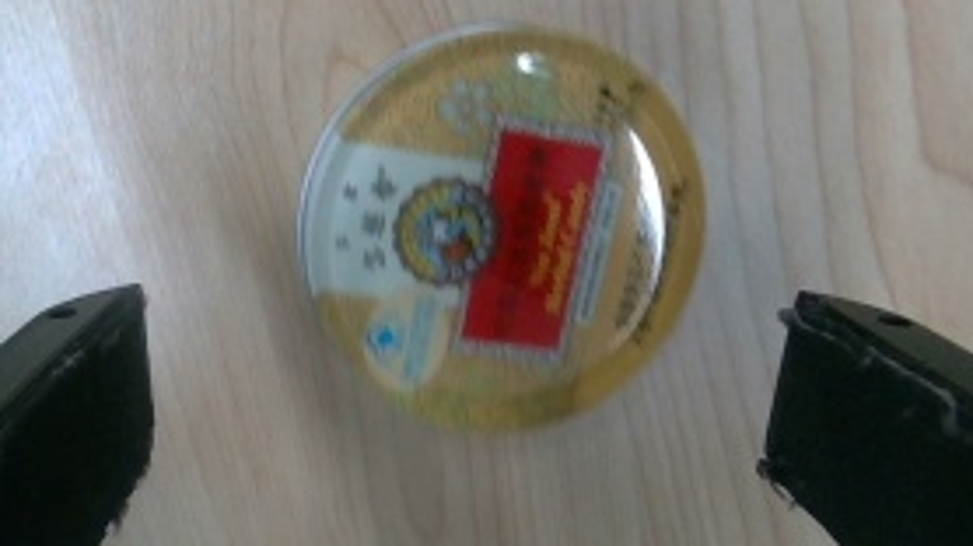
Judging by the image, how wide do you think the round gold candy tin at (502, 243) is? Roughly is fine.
Looks like 3 inches.
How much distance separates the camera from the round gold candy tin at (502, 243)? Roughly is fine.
Estimated at 5 inches.
